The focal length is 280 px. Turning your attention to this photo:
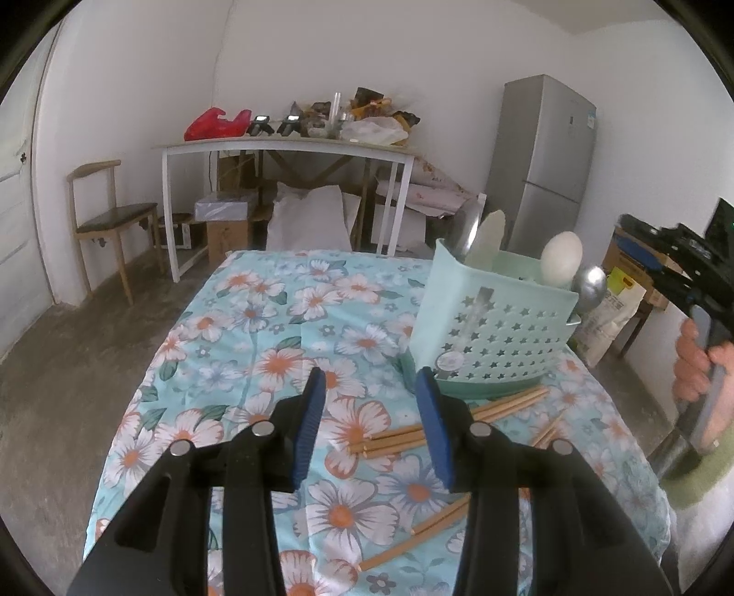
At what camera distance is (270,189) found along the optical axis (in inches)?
65.52

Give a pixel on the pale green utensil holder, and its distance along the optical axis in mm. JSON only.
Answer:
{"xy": [496, 330], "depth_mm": 223}

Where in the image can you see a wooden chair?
(110, 220)

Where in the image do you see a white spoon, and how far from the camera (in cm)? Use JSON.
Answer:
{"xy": [562, 259], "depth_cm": 21.3}

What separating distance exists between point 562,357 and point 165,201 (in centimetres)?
152.1

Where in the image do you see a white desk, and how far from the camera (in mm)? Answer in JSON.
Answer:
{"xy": [285, 147], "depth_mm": 940}

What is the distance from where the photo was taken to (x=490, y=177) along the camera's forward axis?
2.018 meters

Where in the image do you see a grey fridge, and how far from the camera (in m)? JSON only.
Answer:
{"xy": [546, 165], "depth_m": 1.486}

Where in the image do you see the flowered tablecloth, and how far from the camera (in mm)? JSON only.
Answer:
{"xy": [257, 321], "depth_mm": 317}

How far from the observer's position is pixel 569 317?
9.43 inches

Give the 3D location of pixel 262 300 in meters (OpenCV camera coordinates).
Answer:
(-0.137, -0.010, 0.352)

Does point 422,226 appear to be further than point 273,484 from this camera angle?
Yes

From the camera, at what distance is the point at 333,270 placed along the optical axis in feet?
1.376

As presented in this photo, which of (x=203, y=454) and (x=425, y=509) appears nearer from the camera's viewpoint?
(x=203, y=454)

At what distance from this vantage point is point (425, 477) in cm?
18.4

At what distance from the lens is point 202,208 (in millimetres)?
1170

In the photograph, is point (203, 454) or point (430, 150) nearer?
point (203, 454)

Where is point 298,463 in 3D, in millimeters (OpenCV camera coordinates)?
(-19, 43, 68)

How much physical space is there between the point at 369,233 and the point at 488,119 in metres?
1.455

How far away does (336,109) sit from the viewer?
49.25 inches

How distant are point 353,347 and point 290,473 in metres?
0.234

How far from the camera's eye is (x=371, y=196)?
1823mm
